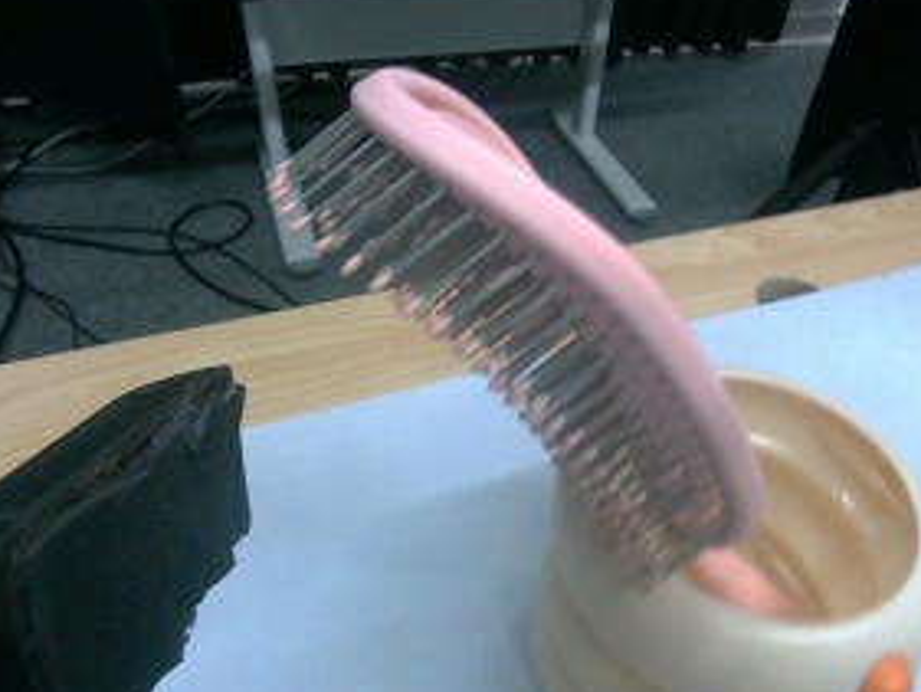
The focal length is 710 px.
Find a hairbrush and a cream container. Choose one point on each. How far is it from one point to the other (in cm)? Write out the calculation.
Hairbrush: pixel (414, 188), depth ≈ 9.8 cm
Cream container: pixel (693, 680), depth ≈ 16.0 cm
Offset across the image ≈ 10.9 cm
Depth offset = 16.0 − 9.8 = 6.2 cm
Total distance = √(offset across the image² + depth offset²) = √(10.9² + 6.2²) = 12.5 cm
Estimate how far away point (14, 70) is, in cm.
146.9
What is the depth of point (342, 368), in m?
0.357
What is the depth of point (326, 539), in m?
0.269
